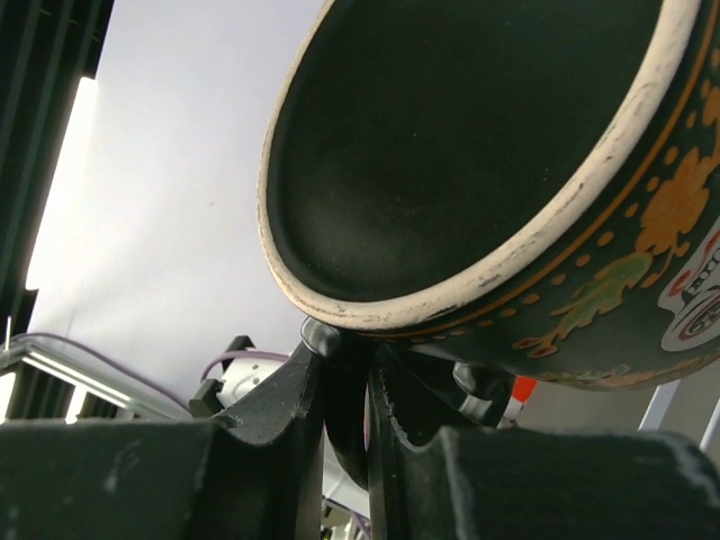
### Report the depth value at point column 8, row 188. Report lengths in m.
Roughly 1.995 metres.

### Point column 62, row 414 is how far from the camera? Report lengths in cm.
It's about 240.1 centimetres away.

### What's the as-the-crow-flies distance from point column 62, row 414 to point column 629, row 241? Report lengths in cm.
They're about 297.3 centimetres apart.

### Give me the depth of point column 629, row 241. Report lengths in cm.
8.4 centimetres, roughly.

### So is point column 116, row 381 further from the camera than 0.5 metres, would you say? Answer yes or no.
yes

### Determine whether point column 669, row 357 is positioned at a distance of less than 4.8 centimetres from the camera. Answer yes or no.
no

